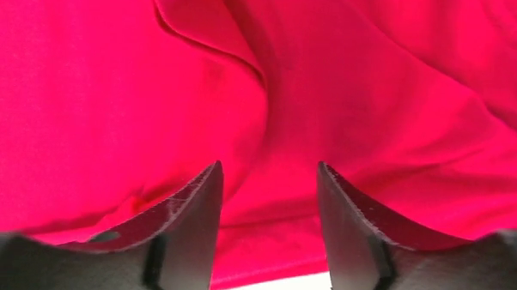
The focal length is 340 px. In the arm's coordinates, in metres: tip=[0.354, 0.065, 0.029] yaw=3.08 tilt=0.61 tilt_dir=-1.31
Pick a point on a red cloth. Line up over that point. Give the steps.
Red cloth: pixel (170, 47)
Where the gripper would land: (276, 159)
Gap right in the picture ~ -0.050 m
Gap up in the picture ~ 0.053 m
Picture right, in the arm's axes = (cos(yaw), sin(yaw)) = (cos(3.08), sin(3.08)) = (-0.998, 0.062)
Picture up, in the arm's axes = (-sin(yaw), cos(yaw)) = (-0.062, -0.998)
Move = gap right * picture right + gap up * picture up = -0.050 * (-0.998, 0.062) + 0.053 * (-0.062, -0.998) = (0.047, -0.056) m
New position = tip + move = (0.354, 0.065) + (0.047, -0.056) = (0.401, 0.009) m
Length of the move = sqrt(0.047**2 + (-0.056)**2) = 0.073 m
Lined up before moving (within 0.02 m)? 0.073 >= 0.02, so no
